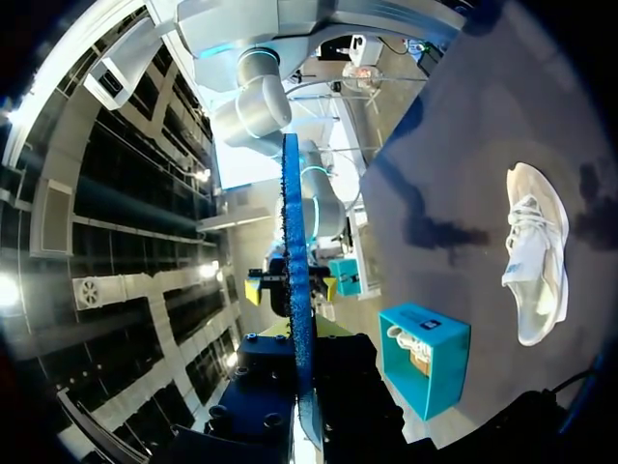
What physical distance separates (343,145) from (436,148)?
2.790 metres

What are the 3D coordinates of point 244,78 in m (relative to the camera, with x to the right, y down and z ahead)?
(-0.154, -0.391, 0.376)

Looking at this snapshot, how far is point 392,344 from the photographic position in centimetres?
70.2

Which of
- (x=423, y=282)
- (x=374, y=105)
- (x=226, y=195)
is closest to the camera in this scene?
(x=423, y=282)

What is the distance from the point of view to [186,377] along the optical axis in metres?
4.460

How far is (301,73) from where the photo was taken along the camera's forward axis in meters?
2.260

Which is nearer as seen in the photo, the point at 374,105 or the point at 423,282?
the point at 423,282

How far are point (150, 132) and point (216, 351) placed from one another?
25.754 feet

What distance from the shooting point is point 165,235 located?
16.304ft

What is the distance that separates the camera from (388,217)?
0.818 m

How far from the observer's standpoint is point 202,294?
640.6 cm

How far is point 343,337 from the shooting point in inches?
3.45

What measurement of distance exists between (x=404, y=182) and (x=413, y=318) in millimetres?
462

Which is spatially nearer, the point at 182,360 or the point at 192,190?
the point at 182,360

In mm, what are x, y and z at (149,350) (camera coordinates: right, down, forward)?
(-4098, 2940, 3478)

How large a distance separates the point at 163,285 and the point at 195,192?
3.510m

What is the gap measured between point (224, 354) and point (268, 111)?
882.4 cm

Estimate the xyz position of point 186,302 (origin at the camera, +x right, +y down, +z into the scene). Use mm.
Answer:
(-3872, 2093, 5526)

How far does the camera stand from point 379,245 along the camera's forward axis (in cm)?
96.9

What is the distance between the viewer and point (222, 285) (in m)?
7.625

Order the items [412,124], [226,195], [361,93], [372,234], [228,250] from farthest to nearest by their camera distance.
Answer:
[228,250]
[226,195]
[361,93]
[372,234]
[412,124]

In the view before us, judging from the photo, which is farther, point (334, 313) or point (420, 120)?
point (334, 313)

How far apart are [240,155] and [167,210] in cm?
478.0
